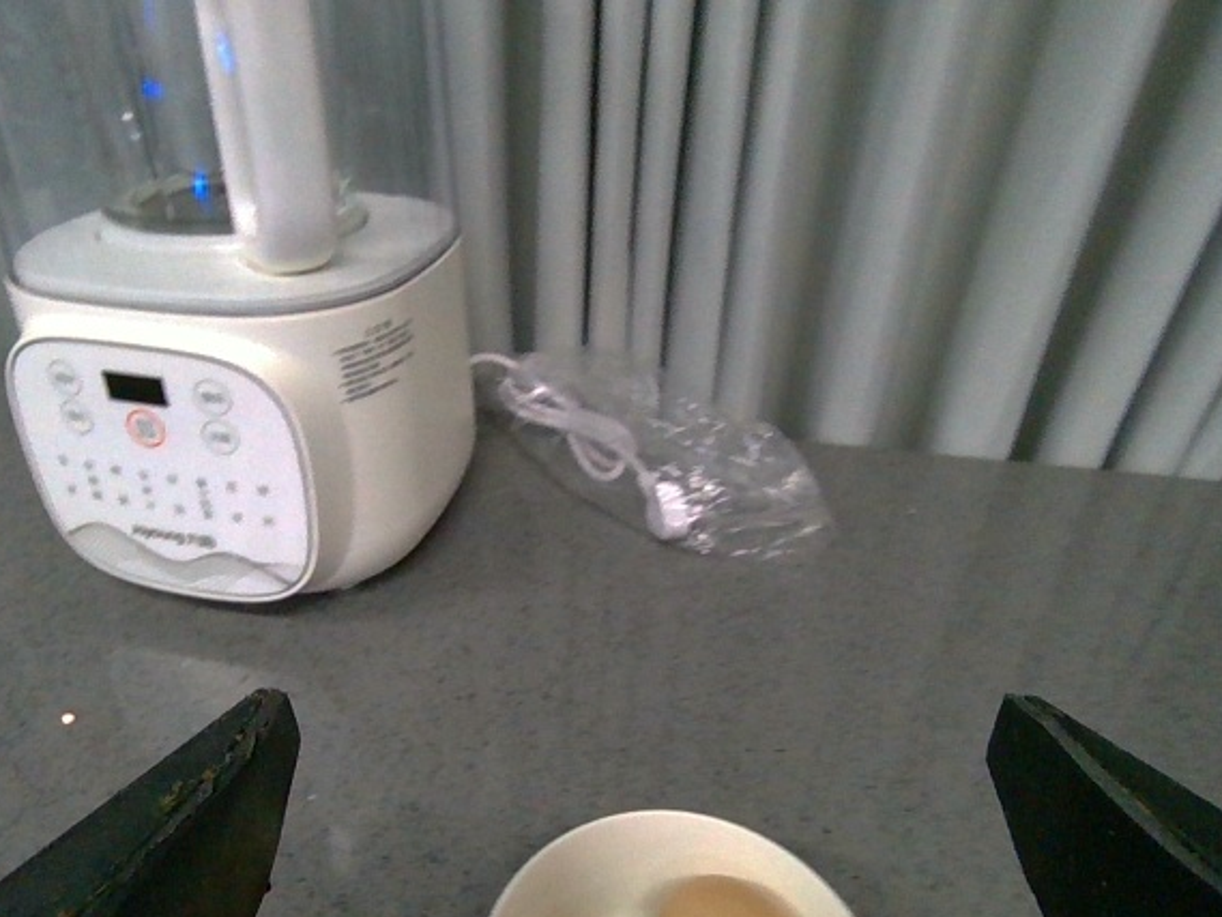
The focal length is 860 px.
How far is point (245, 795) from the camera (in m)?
0.087
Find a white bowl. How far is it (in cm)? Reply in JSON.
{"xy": [595, 881], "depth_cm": 28.8}
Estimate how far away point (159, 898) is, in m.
0.074
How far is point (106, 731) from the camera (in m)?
0.378
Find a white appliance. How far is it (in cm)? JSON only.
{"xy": [301, 419], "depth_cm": 36.6}
